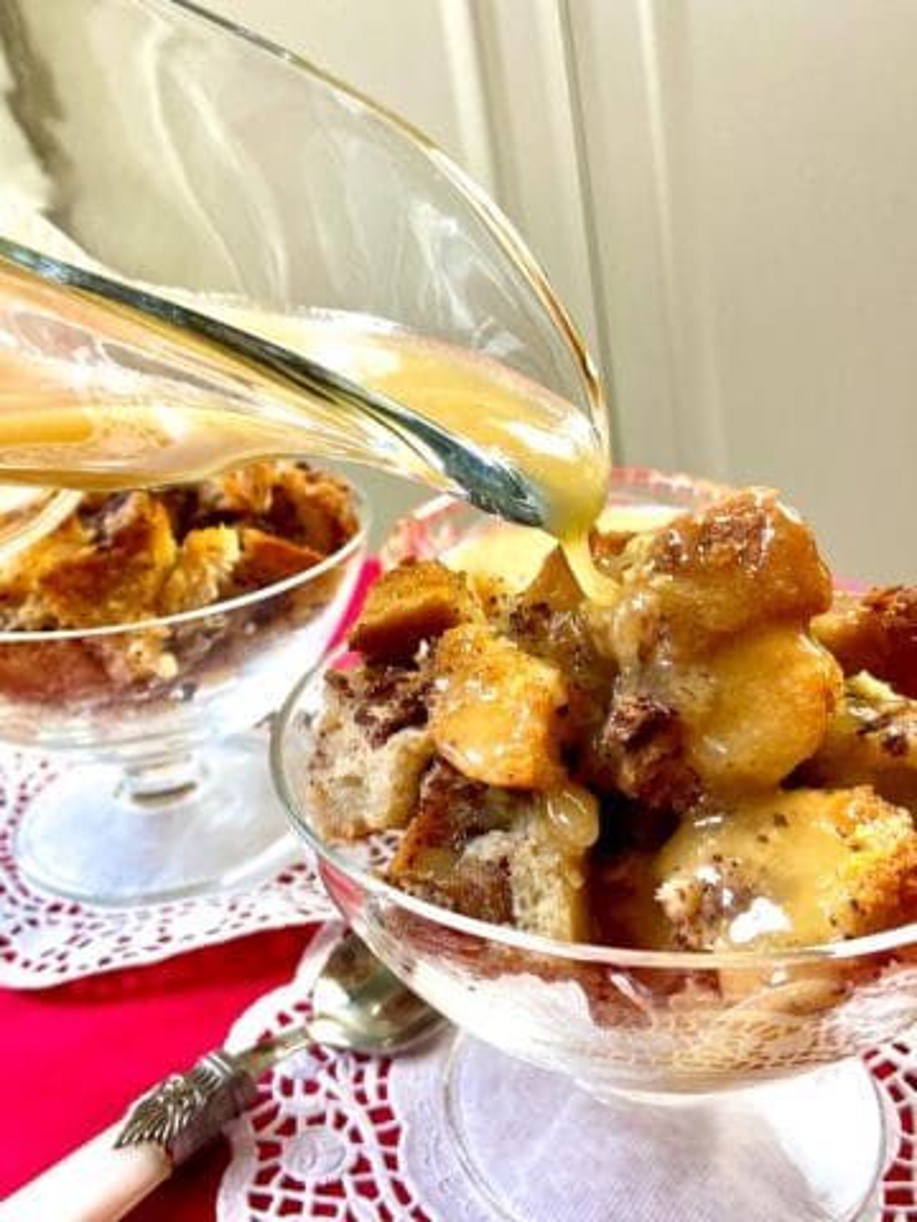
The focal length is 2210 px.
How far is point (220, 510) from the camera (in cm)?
55.8
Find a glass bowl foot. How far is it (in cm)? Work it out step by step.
Location: (156, 828)
Edge pixels: (14, 851), (281, 810)
Size in the image = sqrt((281 - 14)^2 + (851 - 810)^2) = 270 px
True size: about 6.8 cm
Distance = focal length * true size / size in the image = 2210 * 6.8 / 270 = 55.7 cm
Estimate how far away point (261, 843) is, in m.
0.54
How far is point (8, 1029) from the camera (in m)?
0.47
